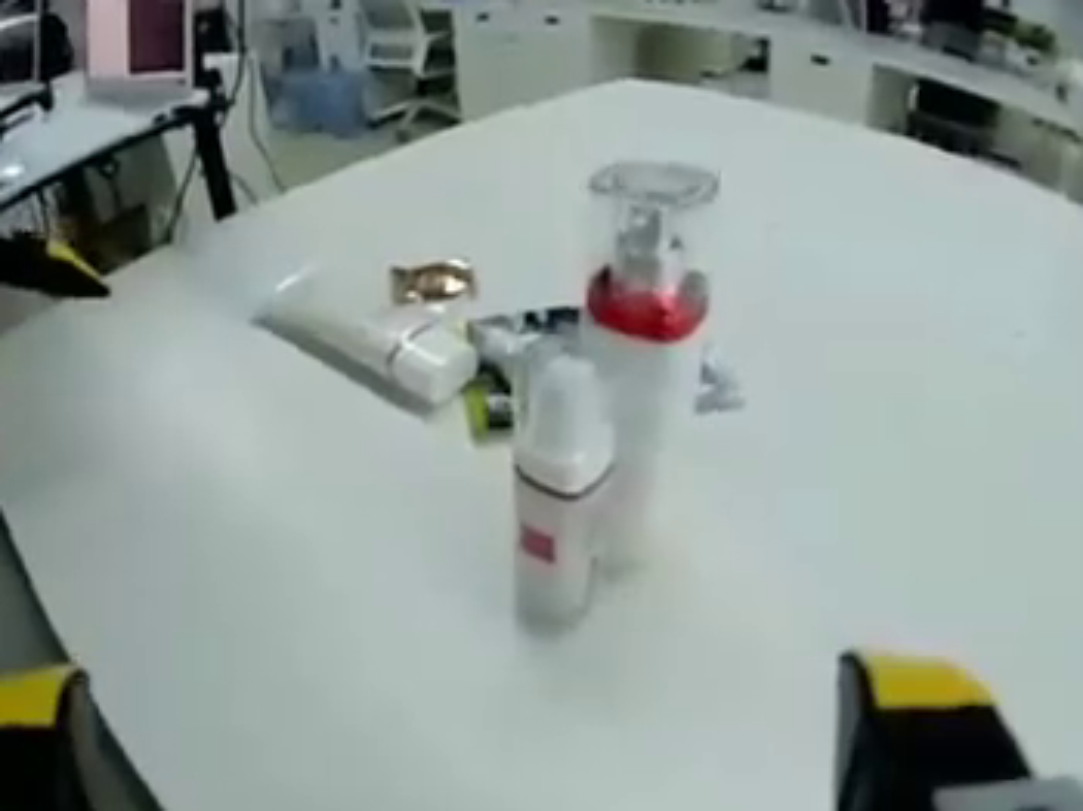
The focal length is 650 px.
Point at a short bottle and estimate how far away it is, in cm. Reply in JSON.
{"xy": [564, 447], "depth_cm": 19.7}
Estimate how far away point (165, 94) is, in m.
0.607
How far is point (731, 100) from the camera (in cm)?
97.1
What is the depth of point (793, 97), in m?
1.947
